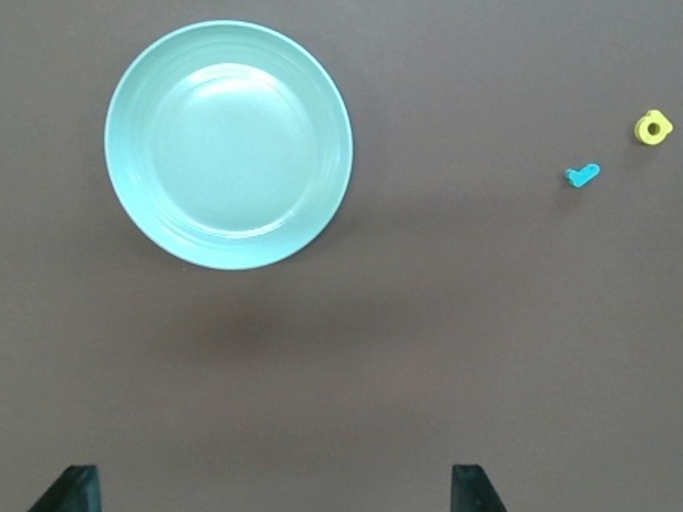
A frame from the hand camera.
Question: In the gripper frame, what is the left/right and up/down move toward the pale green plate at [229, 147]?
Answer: 6.1 centimetres left, 12.0 centimetres up

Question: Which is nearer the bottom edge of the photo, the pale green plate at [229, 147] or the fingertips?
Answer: The fingertips

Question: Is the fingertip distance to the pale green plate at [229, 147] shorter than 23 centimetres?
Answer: Nope

